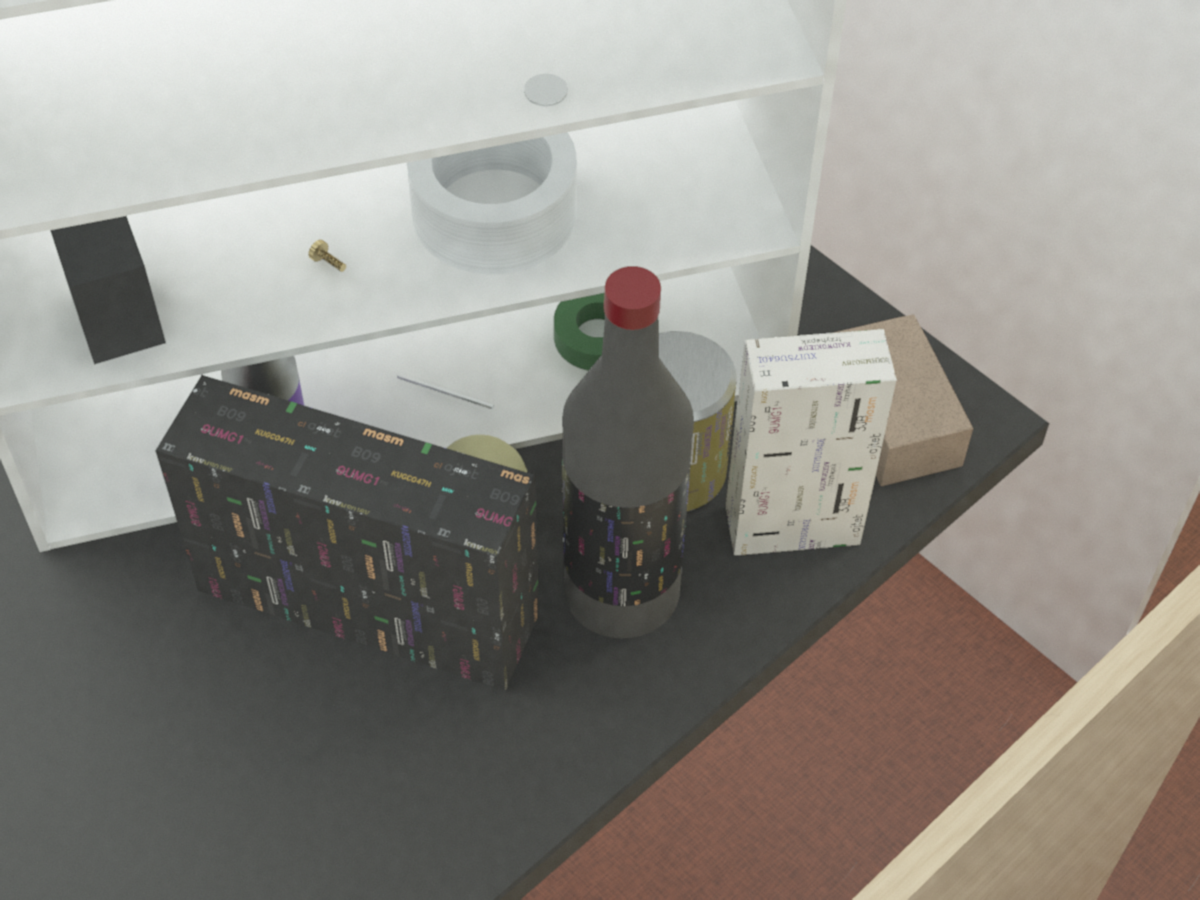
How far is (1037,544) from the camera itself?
6.638 ft

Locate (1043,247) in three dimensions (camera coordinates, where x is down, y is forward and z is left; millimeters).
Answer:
(-185, 1742, -405)

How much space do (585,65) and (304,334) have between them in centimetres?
24.0

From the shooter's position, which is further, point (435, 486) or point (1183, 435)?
point (1183, 435)

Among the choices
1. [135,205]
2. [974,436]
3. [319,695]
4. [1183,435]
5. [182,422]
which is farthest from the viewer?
[1183,435]

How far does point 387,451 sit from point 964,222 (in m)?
0.862

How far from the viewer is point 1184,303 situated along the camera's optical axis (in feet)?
5.396

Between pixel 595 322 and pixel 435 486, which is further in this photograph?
pixel 595 322

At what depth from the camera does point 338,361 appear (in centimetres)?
134.9

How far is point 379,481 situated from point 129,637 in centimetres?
23.4

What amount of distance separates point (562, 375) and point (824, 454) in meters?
0.239

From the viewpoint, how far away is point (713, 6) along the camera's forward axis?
1.136m

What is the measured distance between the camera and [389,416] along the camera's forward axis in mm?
1321

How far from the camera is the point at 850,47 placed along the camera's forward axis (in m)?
1.786

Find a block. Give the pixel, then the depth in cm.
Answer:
(109,288), 111.4 cm

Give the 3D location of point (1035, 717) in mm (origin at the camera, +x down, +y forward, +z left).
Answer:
(293, 2092, -477)

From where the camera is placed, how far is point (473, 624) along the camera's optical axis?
1.149 metres

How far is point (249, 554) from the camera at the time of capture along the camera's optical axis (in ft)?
3.867
